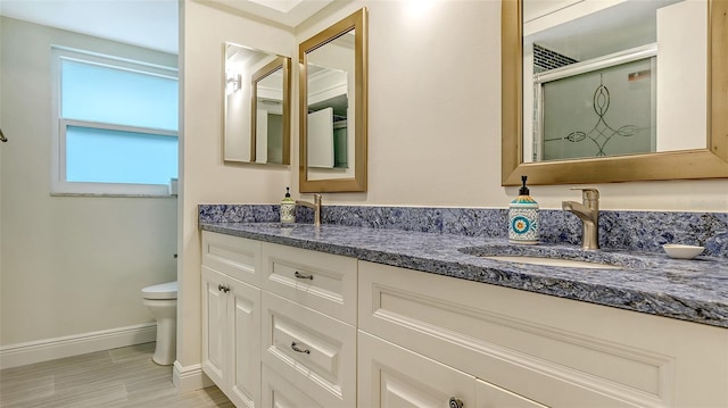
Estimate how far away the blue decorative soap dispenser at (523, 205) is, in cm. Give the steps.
Endpoints: (523, 175), (523, 243)
Real size ≈ 20.5 cm
Size in the image = 243 - 175 = 68 px
Focal length ≈ 400 px
Distance from the camera = focal length * real size / size in the image = 400 * 20.5 / 68 = 120.6 cm
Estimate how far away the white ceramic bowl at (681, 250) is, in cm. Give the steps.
Endpoints: (663, 248), (704, 250)
Real size ≈ 9.4 cm
Size in the image = sqrt((704 - 663)^2 + (250 - 248)^2) = 41 px
Distance from the camera = focal length * real size / size in the image = 400 * 9.4 / 41 = 91.7 cm
